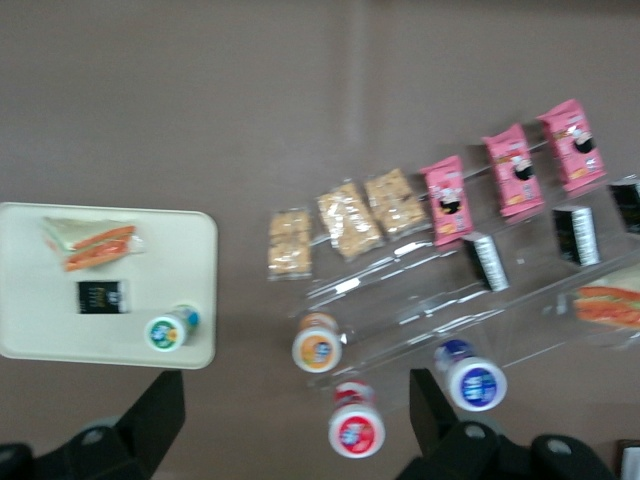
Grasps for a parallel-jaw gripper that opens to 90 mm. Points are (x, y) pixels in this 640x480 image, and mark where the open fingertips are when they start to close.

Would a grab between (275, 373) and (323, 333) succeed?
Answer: No

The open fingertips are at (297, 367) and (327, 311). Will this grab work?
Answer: Yes

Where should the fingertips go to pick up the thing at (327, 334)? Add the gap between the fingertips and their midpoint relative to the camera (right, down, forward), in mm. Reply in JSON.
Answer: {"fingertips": [[287, 338], [348, 346]], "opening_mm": 80, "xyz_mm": [-8, 133, 503]}

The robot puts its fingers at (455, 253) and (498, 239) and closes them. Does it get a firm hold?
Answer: Yes

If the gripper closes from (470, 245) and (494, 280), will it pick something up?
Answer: No

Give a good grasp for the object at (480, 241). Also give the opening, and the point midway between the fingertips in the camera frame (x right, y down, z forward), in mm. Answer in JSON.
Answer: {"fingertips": [[461, 267], [501, 251]], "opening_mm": 57, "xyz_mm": [210, 25, 515]}

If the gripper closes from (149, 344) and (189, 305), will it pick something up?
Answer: Yes

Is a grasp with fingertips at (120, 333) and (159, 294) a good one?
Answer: No

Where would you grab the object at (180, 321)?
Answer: [[158, 309], [187, 348]]

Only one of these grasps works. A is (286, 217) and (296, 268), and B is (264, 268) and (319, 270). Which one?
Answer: B

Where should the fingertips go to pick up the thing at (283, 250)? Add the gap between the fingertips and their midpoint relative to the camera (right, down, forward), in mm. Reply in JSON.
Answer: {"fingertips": [[265, 243], [317, 243]], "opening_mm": 82, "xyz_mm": [-52, 4, 608]}

